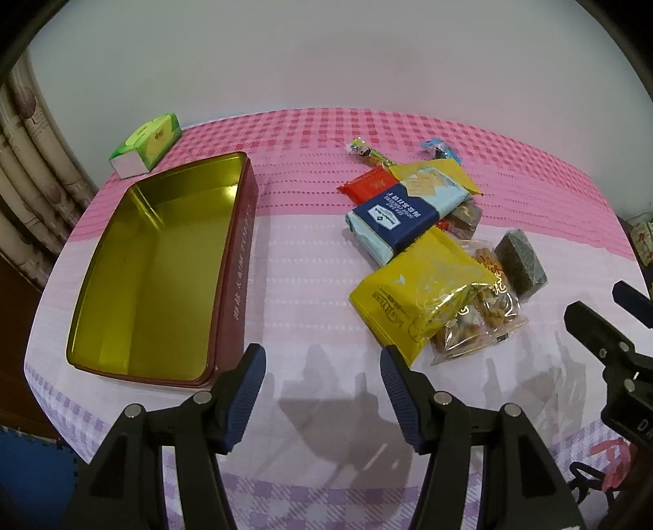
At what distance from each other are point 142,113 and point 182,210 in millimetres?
410

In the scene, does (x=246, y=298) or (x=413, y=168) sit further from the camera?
(x=413, y=168)

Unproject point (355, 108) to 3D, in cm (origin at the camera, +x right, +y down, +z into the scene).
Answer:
(6.3, -31.8, 37.9)

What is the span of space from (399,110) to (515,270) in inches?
14.22

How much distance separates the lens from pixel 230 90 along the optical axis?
35.8 centimetres

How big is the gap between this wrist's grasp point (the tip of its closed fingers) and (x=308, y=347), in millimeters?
55

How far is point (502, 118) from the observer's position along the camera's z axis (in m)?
0.316

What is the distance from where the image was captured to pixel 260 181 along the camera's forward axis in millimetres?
284

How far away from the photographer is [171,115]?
13.61 inches

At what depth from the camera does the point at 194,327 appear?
0.640 feet

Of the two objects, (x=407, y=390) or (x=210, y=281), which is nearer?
(x=407, y=390)

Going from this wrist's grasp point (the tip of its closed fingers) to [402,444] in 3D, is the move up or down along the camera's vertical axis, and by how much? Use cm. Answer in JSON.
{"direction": "down", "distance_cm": 7.9}

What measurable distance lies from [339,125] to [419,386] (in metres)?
0.397

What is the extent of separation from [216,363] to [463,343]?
0.556ft

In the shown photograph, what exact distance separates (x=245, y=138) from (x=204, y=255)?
0.786 ft

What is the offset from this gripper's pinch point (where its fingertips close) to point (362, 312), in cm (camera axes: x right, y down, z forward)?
(3.1, -1.1, 5.7)

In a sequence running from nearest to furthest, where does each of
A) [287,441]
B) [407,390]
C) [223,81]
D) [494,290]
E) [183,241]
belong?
1. [407,390]
2. [287,441]
3. [494,290]
4. [183,241]
5. [223,81]

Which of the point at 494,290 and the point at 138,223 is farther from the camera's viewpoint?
the point at 138,223

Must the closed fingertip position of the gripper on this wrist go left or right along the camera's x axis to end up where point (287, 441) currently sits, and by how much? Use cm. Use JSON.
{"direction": "left", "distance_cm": 2.4}

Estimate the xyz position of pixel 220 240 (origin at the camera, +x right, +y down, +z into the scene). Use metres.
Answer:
(-0.103, -0.042, 0.240)

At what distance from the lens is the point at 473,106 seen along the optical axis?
0.320 meters

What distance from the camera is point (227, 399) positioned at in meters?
0.074

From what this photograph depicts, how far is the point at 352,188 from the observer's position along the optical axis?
25.2 cm

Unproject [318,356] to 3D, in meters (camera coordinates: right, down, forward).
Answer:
(-0.002, 0.056, 0.179)

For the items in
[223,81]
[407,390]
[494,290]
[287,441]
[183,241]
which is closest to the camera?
[407,390]

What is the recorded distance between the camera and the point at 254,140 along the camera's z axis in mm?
342

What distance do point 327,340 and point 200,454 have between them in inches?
5.51
